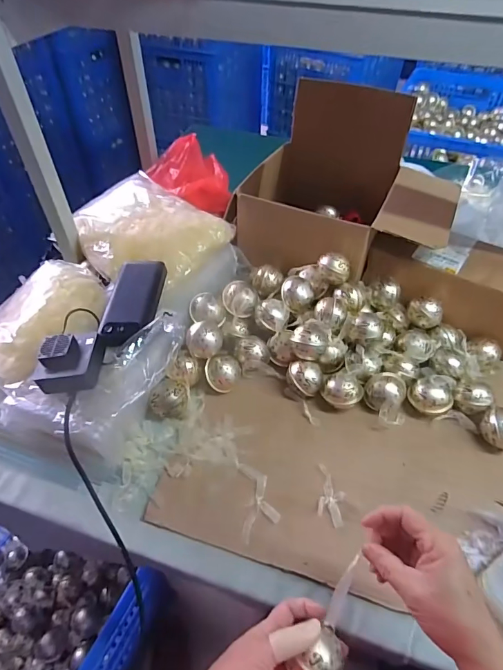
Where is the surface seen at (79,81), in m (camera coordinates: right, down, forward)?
(-0.870, -1.286, 2.066)

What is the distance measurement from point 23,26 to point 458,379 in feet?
2.594

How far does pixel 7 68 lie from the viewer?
1.848ft

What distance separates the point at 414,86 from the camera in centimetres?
172.3

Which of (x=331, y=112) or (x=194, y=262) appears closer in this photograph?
(x=194, y=262)

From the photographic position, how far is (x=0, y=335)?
0.594 metres

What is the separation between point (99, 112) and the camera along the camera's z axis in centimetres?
215.4

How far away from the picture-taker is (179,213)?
735 millimetres

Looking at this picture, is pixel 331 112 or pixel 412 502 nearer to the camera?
pixel 412 502

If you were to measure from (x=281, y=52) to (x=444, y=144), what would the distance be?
46.99 inches

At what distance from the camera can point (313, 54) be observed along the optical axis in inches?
76.97

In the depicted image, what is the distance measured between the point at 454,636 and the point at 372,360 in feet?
1.227

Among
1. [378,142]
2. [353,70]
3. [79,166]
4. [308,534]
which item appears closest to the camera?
[308,534]

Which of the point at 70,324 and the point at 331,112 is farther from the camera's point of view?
the point at 331,112

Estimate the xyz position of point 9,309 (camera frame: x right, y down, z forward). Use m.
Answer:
(-0.372, -0.039, 0.627)

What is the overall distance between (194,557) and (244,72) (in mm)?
2348

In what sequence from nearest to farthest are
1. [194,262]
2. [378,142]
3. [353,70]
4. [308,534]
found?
[308,534]
[194,262]
[378,142]
[353,70]

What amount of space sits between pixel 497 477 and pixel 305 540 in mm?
284

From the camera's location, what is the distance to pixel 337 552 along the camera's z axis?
1.597 ft

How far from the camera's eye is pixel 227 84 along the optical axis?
212.7 centimetres

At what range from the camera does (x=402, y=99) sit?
2.409 feet

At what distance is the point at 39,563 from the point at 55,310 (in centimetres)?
83.6

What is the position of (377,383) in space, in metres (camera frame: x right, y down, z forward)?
(0.185, 0.071, 0.599)
